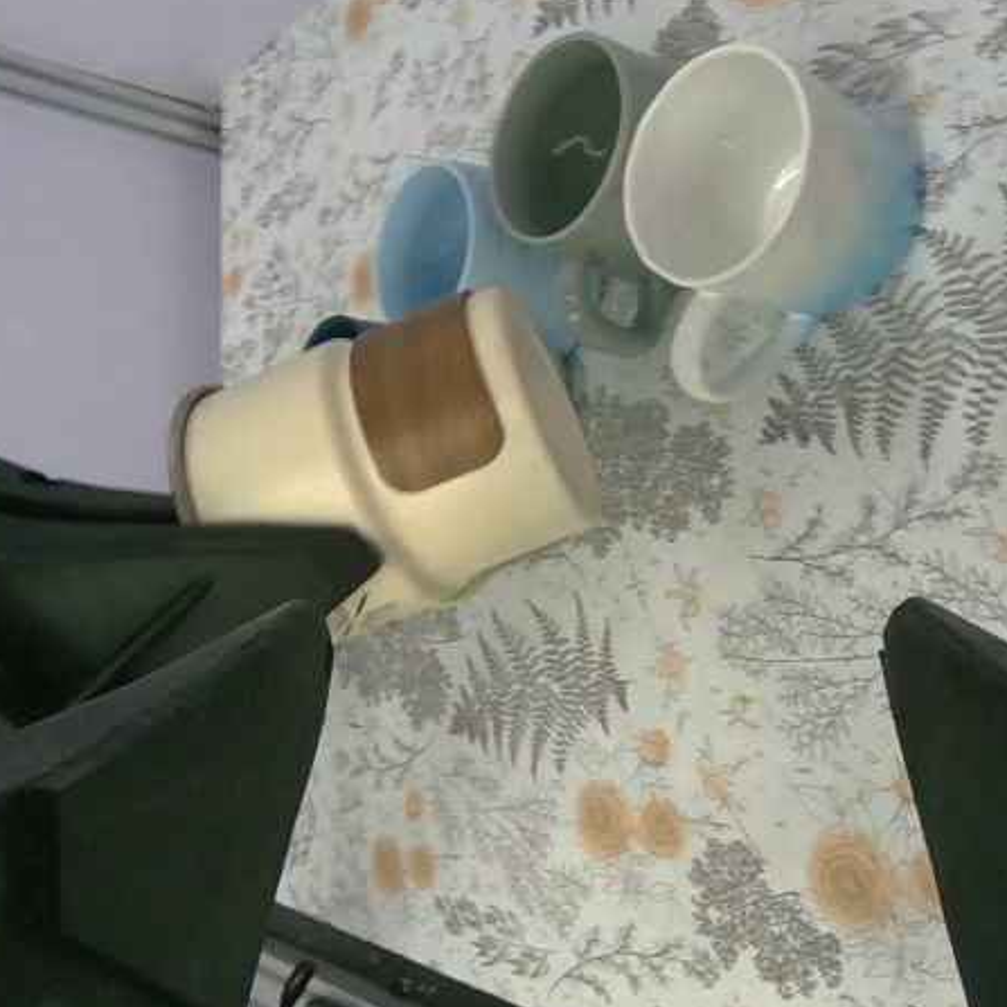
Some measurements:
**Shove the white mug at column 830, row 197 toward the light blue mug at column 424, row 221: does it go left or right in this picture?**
left

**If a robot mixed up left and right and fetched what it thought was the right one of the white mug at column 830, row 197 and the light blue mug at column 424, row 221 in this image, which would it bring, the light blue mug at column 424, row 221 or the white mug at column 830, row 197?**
the light blue mug

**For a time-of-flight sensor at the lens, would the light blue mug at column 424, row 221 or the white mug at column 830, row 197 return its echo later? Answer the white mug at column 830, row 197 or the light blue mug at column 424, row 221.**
the light blue mug

